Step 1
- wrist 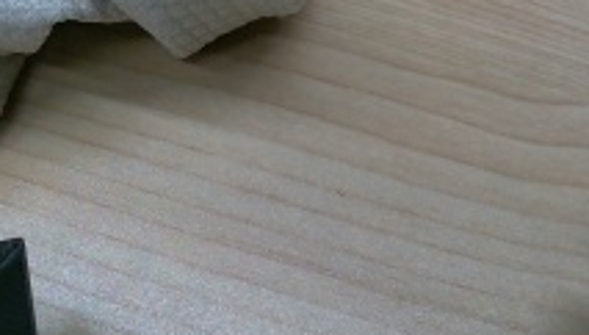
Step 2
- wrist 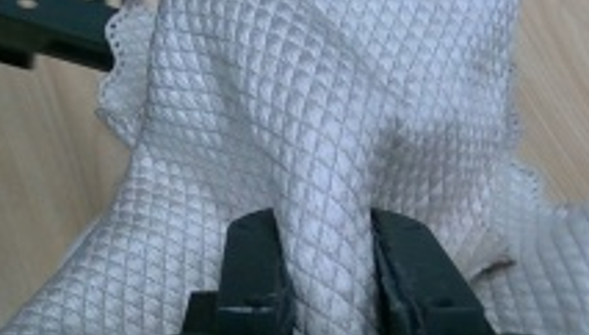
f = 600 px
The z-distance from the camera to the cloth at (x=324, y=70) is nine centimetres.
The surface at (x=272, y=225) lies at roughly nine centimetres from the camera.
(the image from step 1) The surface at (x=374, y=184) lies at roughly eleven centimetres from the camera.
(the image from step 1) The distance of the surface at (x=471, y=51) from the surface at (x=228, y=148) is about five centimetres.
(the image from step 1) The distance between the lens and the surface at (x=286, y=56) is thirteen centimetres.
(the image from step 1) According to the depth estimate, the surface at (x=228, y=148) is eleven centimetres from the camera.
